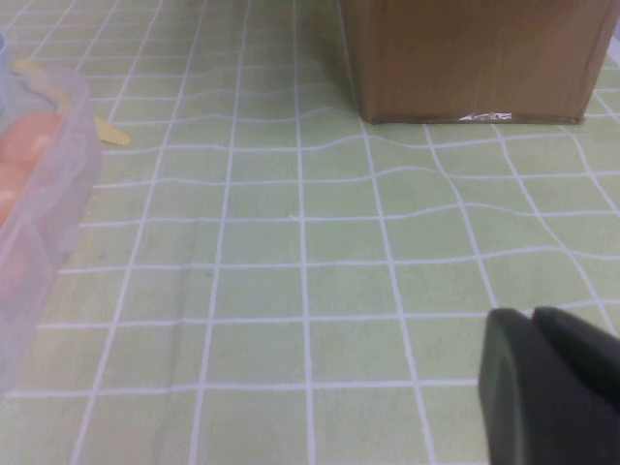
depth of the spot at pixel 73,111: 33cm
depth of the spot at pixel 557,367: 9cm
depth of the spot at pixel 199,450: 24cm
depth of the spot at pixel 123,201: 36cm
depth of the spot at pixel 305,109: 44cm
depth of the spot at pixel 92,292: 31cm
